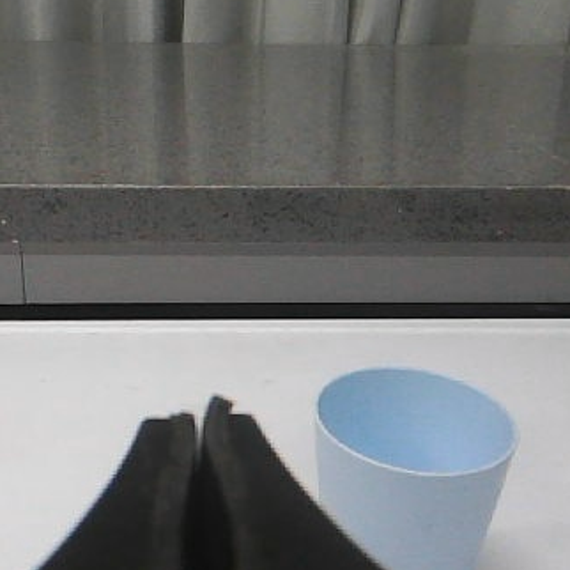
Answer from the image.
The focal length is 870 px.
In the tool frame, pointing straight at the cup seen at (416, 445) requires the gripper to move down.
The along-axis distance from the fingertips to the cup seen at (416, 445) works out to 0.228 meters.
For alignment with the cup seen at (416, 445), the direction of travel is right.
